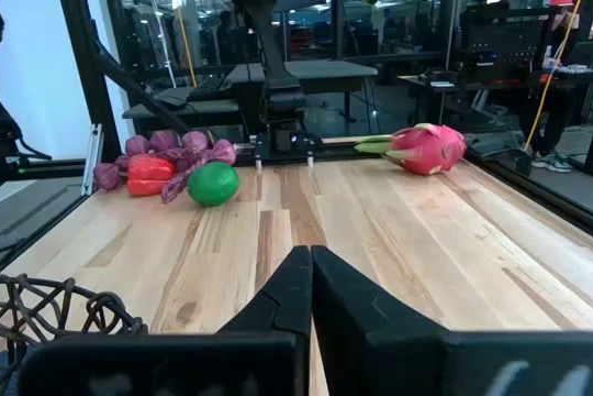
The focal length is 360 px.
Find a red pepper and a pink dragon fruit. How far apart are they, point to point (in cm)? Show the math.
Red pepper: pixel (149, 171), depth ≈ 61.4 cm
Pink dragon fruit: pixel (425, 147), depth ≈ 60.7 cm
Offset across the image ≈ 47.6 cm
Depth offset = 61.4 - 60.7 = 0.7 cm
Straight-line distance = √(offset across the image² + depth offset²) = √(47.6² + 0.7²) = 47.6 cm
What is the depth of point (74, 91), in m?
3.011
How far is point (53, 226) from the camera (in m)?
0.543
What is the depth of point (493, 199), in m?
0.535
